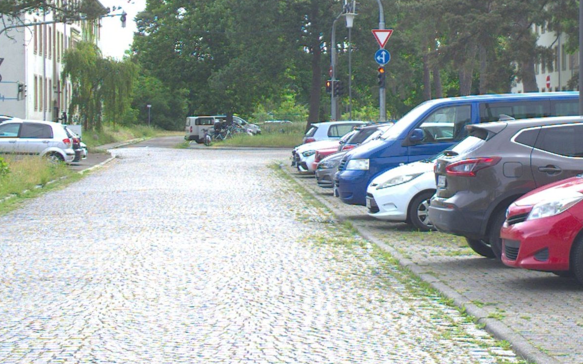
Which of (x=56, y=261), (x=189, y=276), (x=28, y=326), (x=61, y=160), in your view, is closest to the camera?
(x=28, y=326)

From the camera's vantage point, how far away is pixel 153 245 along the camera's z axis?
1993cm

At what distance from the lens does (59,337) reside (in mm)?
11798

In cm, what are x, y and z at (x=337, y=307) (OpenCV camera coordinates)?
(38, 102, 1378)

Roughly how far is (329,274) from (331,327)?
4468mm

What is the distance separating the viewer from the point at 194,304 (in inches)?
547

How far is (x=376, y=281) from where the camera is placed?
16435mm

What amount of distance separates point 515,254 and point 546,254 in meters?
0.95

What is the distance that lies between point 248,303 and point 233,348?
2.73 metres

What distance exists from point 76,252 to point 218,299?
5263mm

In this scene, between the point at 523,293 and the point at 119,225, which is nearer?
the point at 523,293

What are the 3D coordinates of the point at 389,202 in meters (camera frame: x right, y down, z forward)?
(1.41, 0.30, 24.17)

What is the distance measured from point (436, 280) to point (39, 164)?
25.0 metres

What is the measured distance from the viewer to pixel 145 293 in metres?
14.8

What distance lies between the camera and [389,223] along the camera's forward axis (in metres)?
25.9

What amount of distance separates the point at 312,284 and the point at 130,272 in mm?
1970

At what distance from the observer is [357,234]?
23.3 metres

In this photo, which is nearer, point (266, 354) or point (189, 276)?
point (266, 354)

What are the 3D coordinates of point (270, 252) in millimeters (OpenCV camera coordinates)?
(-242, 798, 19162)

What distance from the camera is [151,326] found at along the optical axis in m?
12.3

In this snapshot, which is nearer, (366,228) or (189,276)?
(189,276)

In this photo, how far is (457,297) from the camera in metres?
15.1

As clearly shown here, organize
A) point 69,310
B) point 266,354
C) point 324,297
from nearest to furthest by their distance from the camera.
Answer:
point 266,354 < point 69,310 < point 324,297
